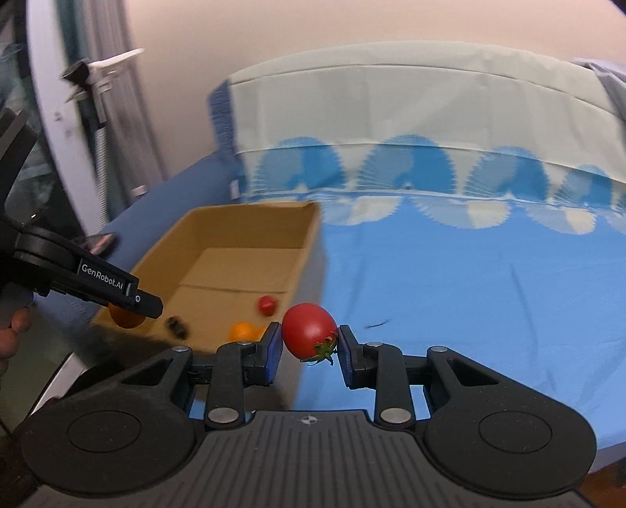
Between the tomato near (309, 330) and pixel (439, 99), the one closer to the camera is the tomato near (309, 330).
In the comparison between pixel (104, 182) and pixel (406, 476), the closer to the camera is pixel (406, 476).
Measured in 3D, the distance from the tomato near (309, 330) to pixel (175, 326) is 36.7 cm.
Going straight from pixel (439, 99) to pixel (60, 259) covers 78.2 cm.
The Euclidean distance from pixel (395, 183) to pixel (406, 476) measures 76.3 cm.
